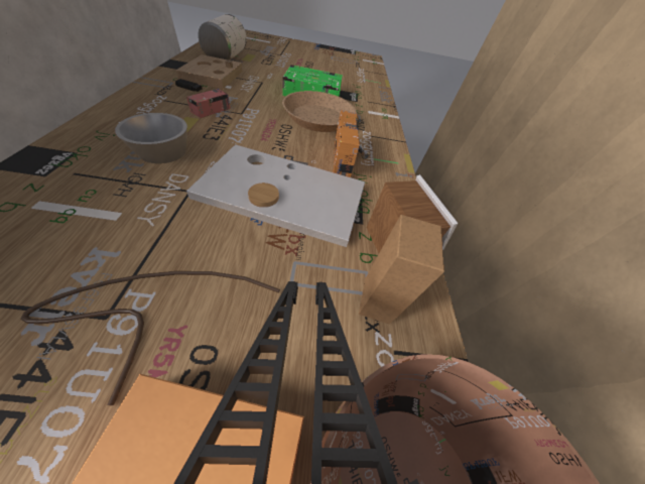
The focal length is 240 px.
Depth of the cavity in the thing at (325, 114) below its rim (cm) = 1.9 centimeters
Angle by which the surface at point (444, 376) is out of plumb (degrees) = 11 degrees
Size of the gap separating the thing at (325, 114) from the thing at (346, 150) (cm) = 2.1 centimeters
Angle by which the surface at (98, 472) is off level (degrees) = 0 degrees
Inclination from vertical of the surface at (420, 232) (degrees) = 90 degrees
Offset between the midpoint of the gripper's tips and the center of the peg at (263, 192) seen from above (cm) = 15.1 centimeters
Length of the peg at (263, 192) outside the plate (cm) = 0.7 centimeters
